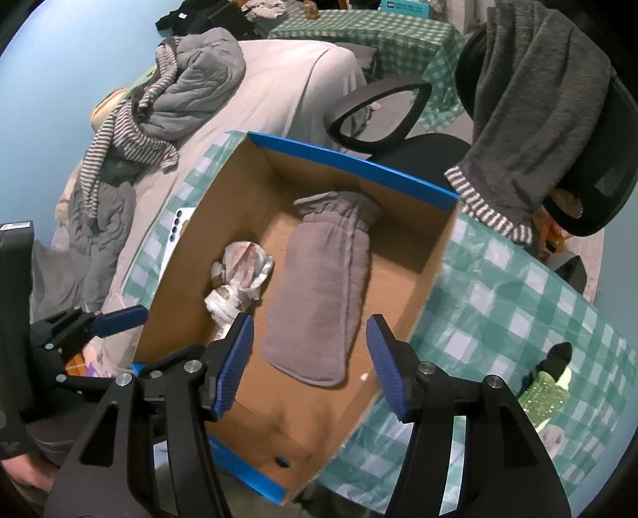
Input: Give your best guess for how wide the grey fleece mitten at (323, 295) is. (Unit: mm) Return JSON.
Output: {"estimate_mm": 92}
